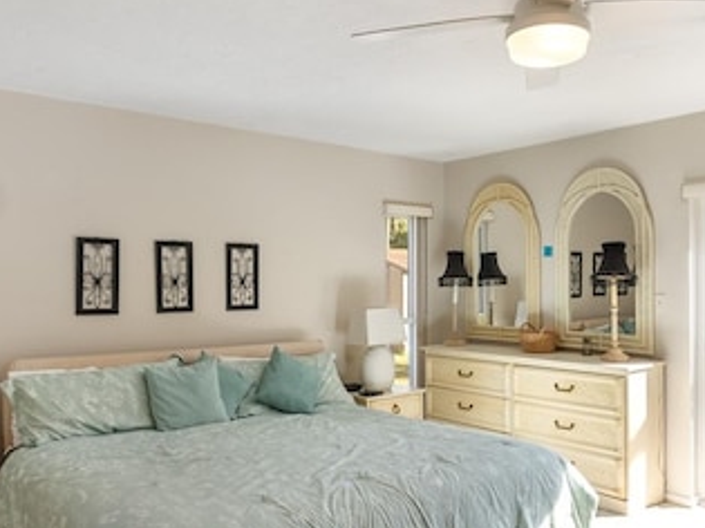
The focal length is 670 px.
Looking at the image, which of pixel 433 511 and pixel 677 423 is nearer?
pixel 433 511

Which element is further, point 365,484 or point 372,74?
point 372,74

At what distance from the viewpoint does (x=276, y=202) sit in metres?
4.94

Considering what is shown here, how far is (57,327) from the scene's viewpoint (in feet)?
13.2

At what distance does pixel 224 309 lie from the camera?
15.3 feet

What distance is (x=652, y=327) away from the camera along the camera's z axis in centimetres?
434

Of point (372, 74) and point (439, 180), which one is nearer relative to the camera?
point (372, 74)

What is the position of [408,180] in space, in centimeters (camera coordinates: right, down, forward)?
(49, -70, 571)

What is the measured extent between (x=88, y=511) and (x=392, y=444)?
134 centimetres

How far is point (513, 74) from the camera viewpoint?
3.52 meters

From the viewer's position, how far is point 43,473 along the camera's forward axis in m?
2.92

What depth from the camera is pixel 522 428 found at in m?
4.54

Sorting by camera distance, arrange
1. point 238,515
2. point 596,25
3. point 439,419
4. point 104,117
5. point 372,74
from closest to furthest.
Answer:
point 238,515 → point 596,25 → point 372,74 → point 104,117 → point 439,419

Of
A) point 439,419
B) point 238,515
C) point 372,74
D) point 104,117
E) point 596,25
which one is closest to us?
point 238,515

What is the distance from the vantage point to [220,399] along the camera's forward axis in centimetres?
383

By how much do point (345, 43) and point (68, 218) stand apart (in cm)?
206

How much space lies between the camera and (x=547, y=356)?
15.3ft

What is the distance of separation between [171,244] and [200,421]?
4.23 feet

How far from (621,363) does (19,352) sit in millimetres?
3630

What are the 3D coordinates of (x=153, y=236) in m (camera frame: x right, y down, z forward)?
(-1.25, -0.16, 4.41)

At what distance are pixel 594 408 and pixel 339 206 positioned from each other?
243 cm

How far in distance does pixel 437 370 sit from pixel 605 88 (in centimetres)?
254

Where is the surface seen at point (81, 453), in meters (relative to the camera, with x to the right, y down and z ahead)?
(-1.23, 0.88, 3.11)
